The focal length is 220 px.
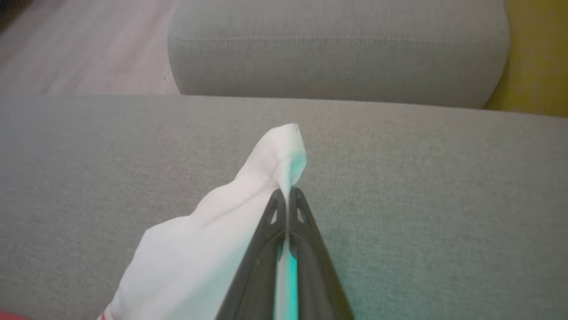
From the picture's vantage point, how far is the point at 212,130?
0.22m

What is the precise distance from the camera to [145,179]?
0.20 meters

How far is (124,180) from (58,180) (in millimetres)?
86

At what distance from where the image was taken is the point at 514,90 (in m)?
0.31

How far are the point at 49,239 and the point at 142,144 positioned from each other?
4.55 inches

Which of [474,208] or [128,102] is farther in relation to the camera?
[128,102]

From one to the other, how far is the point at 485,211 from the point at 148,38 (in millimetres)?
1375

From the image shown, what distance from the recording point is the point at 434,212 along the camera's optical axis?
0.497 ft

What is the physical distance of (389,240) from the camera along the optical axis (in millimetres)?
146

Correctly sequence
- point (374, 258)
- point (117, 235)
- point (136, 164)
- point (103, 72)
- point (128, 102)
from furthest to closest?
point (103, 72) > point (128, 102) > point (136, 164) > point (117, 235) > point (374, 258)

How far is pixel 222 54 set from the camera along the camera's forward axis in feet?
1.16

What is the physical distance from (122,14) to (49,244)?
1.59 m

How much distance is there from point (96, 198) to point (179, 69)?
29.6cm

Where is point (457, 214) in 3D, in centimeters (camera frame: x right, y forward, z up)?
(12.0, 14.9, -2.5)

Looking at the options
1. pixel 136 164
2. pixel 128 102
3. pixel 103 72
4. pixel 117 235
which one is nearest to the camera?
pixel 117 235

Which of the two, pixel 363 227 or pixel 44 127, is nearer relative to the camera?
pixel 363 227

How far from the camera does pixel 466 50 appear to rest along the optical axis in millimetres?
282

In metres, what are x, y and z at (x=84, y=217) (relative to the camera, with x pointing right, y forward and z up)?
(-0.177, 0.189, -0.035)

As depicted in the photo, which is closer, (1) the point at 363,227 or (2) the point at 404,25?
(1) the point at 363,227

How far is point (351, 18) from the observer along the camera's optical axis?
0.30 metres

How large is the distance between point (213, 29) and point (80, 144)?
26.2cm

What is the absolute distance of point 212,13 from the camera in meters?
0.36

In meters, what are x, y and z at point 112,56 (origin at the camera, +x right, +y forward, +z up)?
(-0.810, 0.998, 0.573)
